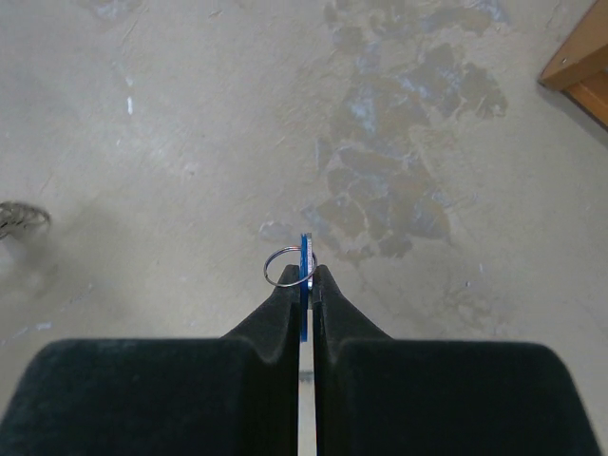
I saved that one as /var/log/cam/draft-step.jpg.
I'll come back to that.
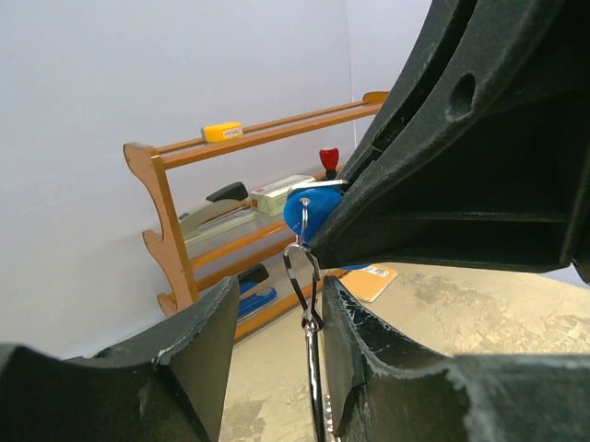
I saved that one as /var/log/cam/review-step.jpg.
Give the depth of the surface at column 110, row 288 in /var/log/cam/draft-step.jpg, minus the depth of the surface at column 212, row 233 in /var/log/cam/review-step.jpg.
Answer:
-32 centimetres
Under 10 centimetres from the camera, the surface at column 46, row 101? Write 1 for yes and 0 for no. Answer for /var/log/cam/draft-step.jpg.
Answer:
0
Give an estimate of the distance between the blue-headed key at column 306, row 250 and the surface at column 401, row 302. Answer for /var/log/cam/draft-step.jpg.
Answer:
12 centimetres
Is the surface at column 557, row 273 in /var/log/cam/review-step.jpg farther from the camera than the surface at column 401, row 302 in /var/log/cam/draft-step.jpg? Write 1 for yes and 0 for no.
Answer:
1
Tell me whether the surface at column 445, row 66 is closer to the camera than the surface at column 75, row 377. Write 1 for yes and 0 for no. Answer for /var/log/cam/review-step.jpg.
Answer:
0
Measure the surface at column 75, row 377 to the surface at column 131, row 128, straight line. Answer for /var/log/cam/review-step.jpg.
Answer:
59 centimetres
